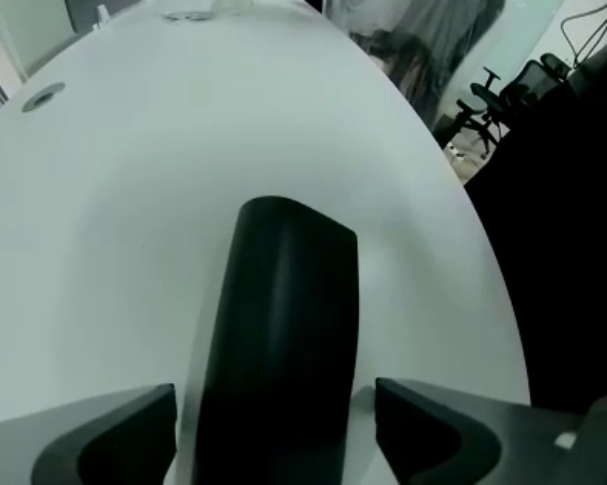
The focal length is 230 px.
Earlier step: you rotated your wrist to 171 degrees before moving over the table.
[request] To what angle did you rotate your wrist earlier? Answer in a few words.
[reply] 171 degrees
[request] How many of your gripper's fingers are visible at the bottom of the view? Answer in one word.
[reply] Two
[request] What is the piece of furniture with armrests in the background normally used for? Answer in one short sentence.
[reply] It is normally used for sitting on.
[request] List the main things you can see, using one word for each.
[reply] Table, case, chair, gripper
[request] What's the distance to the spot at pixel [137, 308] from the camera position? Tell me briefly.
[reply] I'd say 97 mm.
